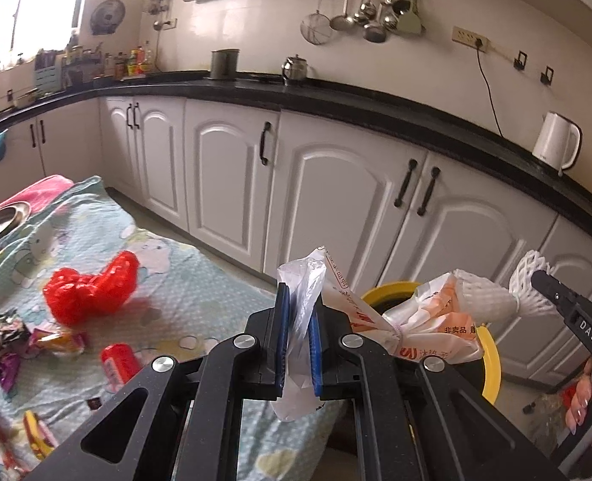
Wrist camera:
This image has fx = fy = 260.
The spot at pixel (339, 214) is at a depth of 710 mm.
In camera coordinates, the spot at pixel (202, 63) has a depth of 1257 mm.
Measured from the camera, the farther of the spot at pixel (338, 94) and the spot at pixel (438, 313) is the spot at pixel (338, 94).
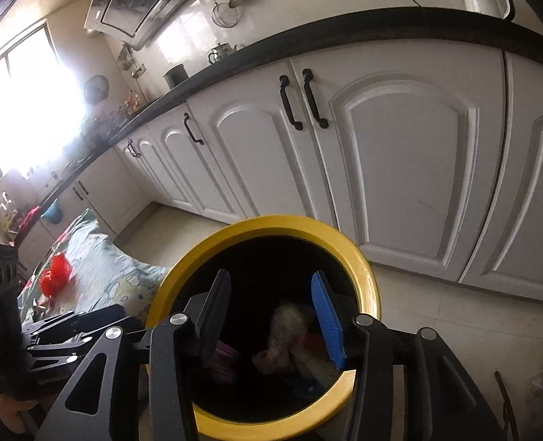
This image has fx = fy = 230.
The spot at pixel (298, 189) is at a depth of 615 mm.
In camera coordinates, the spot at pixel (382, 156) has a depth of 391 mm.
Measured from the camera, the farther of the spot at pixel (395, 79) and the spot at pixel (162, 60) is the spot at pixel (162, 60).
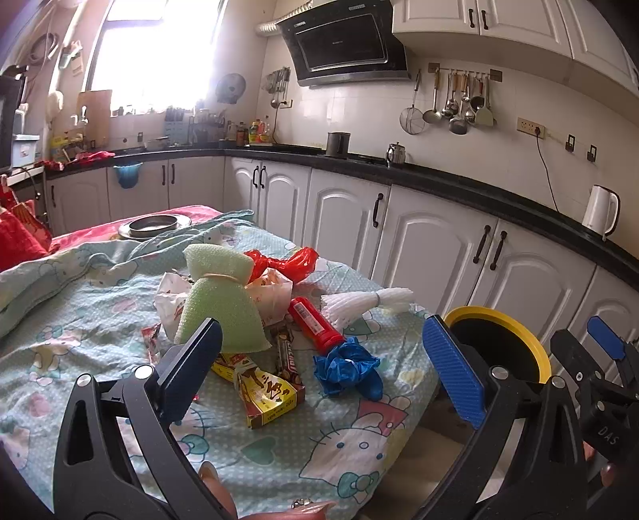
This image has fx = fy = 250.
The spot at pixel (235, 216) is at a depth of 631 mm.
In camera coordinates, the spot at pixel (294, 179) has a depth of 1143 mm.
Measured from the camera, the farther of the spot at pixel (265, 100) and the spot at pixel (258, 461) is the spot at pixel (265, 100).
